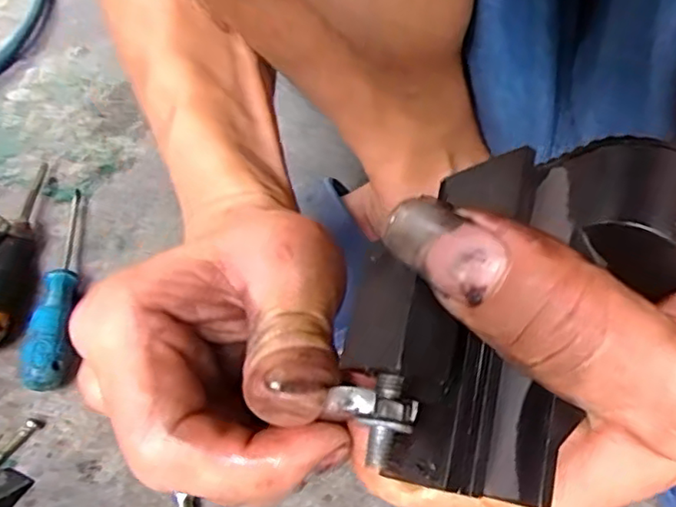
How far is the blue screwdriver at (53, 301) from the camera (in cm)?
44.6
